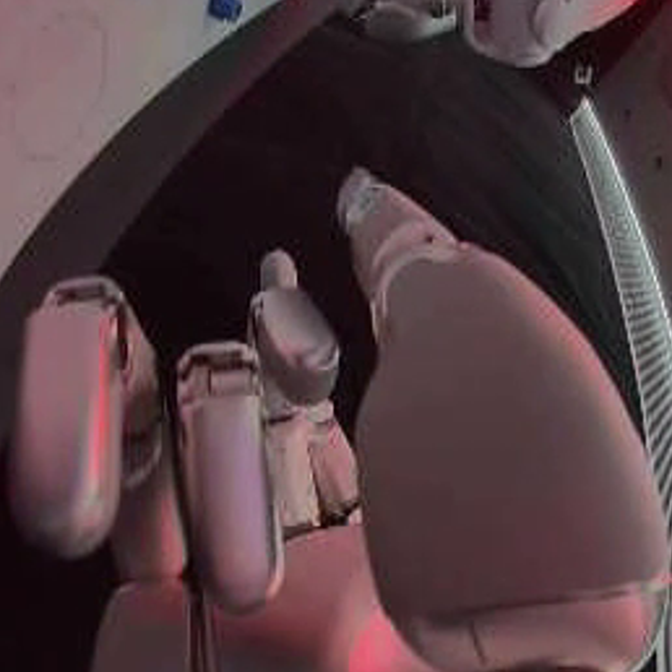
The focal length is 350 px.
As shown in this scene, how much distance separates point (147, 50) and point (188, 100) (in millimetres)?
110

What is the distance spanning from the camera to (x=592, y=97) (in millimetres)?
2048

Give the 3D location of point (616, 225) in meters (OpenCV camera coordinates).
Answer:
(1.516, -0.481, 1.500)

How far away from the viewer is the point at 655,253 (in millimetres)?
1312

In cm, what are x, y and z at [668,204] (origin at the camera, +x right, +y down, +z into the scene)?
(171.9, -54.6, 126.6)

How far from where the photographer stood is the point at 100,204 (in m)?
0.23

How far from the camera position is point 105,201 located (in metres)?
0.23

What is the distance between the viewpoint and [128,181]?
0.838 feet

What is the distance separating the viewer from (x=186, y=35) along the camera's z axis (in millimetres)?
211

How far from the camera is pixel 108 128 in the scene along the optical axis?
18.6 centimetres

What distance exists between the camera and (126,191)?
259mm

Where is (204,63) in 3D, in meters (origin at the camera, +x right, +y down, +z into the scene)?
(-0.125, -0.195, 0.275)

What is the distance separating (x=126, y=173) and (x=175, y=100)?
6.7 centimetres

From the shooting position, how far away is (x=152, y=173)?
0.950ft
